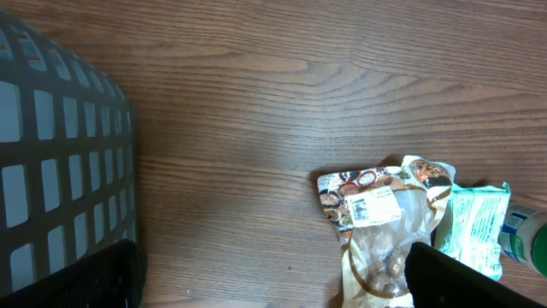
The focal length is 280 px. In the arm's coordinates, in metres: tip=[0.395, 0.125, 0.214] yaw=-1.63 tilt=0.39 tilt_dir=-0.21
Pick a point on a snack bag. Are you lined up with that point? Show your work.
Snack bag: at (382, 201)
Spot straight below the gripper: (261, 171)
Error right in the picture ≈ 0.125 m
Error up in the picture ≈ -0.026 m
Picture right, in the arm's axes = (cos(yaw), sin(yaw)) = (cos(-1.63), sin(-1.63)) = (-0.059, -0.998)
Picture up, in the arm's axes = (-sin(yaw), cos(yaw)) = (0.998, -0.059)
Move = error right * picture right + error up * picture up = 0.125 * (-0.059, -0.998) + (-0.026) * (0.998, -0.059) = (-0.033, -0.123) m
New position = tip + move = (0.395, 0.125) + (-0.033, -0.123) = (0.362, 0.002) m
Distance to move = sqrt((-0.033)^2 + (-0.123)^2) = 0.127 m
Lined up (within 0.02 m)? 0.127 >= 0.02, so no
